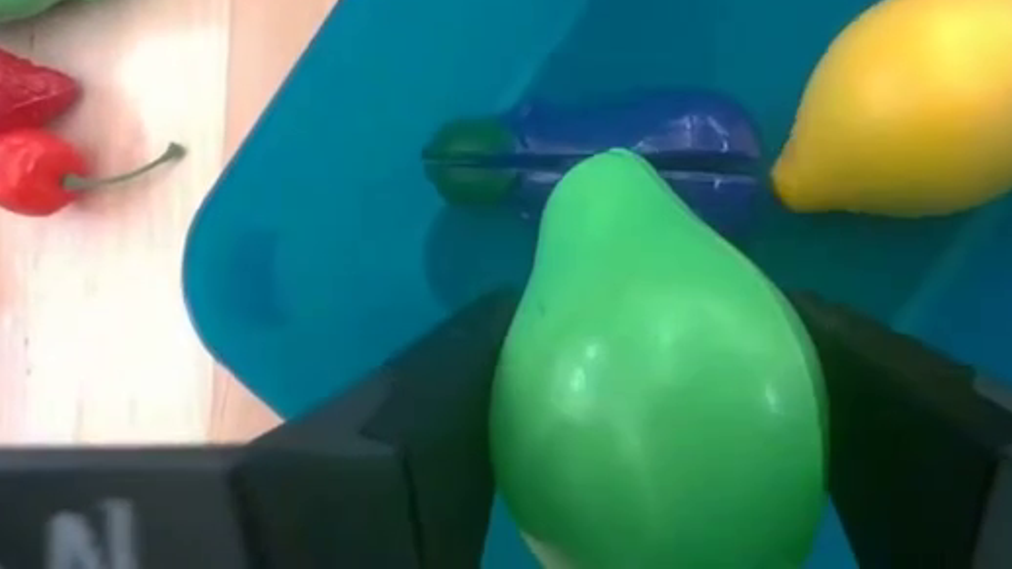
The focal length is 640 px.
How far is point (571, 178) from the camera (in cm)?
10.4
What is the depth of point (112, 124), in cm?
19.7
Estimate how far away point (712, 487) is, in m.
0.070
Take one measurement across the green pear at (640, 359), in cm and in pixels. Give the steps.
Physical size: about 3.9 cm
Opposite edges: (501, 359), (815, 359)
Size in the image = 815 - 501 = 314 px
